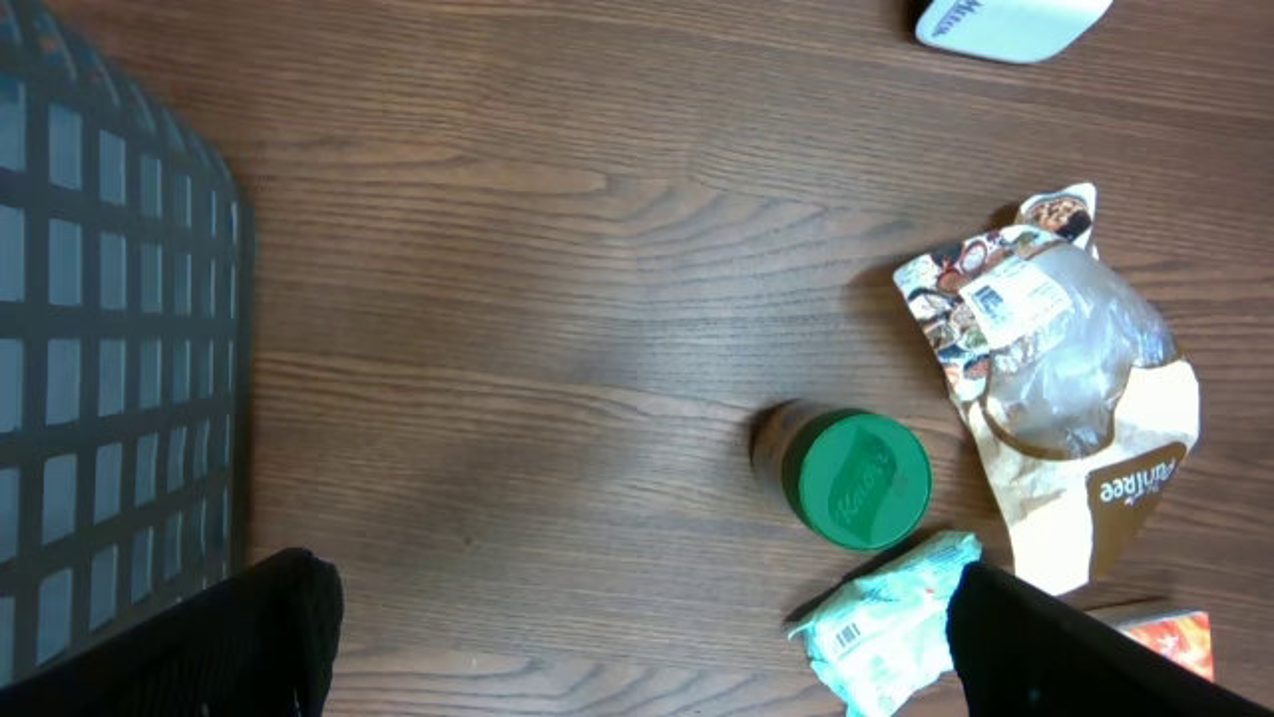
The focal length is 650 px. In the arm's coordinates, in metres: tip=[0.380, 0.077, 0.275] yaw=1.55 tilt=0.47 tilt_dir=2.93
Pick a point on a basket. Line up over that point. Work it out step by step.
Basket: at (100, 399)
Where the gripper would land: (591, 420)
Offset right in the picture ≈ -0.165 m
Offset up in the picture ≈ 0.020 m
Picture right, in the arm's axes = (cos(yaw), sin(yaw)) = (cos(1.55), sin(1.55)) = (0.021, 1.000)
Picture up, in the arm's axes = (-sin(yaw), cos(yaw)) = (-1.000, 0.021)
Move = offset right · picture right + offset up · picture up = -0.165 · (0.021, 1.000) + 0.020 · (-1.000, 0.021) = (-0.023, -0.165) m
New position = tip + move = (0.380, 0.077) + (-0.023, -0.165) = (0.357, -0.088) m
Length of the move = √((-0.023)² + (-0.165)²) = 0.167 m
Lined up to begin with (within 0.02 m)? 0.167 ≥ 0.02, so no
